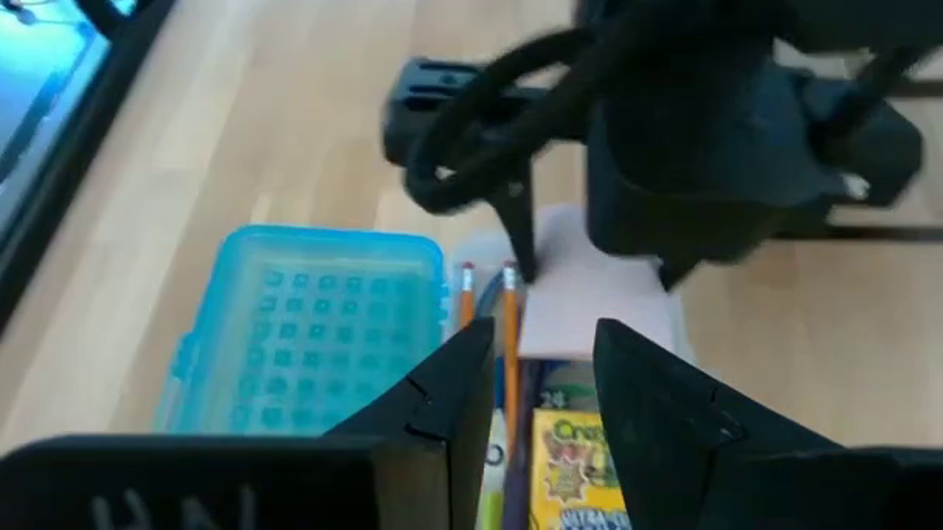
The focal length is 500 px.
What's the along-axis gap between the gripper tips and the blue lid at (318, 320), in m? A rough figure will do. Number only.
0.18
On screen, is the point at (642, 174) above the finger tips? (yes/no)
yes
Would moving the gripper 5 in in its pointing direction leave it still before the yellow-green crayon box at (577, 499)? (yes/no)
no
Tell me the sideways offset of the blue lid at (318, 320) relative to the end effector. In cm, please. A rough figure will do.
12 to the left
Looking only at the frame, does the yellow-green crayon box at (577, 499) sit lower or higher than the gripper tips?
lower
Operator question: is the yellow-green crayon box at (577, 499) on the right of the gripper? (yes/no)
yes
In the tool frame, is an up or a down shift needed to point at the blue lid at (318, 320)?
down
